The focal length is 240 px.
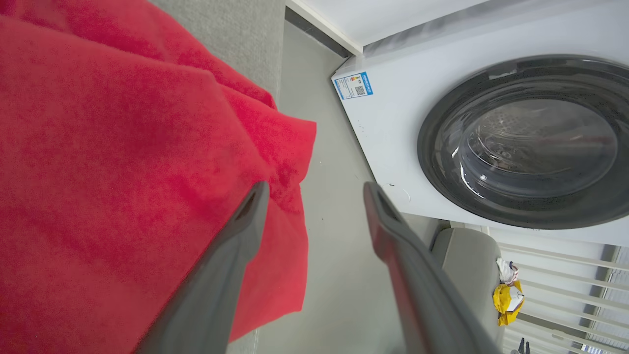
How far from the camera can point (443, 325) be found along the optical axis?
5.4cm

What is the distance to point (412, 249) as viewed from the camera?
0.235 feet

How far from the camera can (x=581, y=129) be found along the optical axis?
16.63 inches

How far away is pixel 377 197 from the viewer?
3.63 inches

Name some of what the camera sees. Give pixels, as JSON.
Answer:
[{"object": "white front-loading washing machine", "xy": [393, 128]}, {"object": "blue-and-white sticker", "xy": [353, 85]}]

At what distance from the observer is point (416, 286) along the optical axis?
0.062 m

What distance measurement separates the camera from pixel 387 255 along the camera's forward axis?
0.079 meters
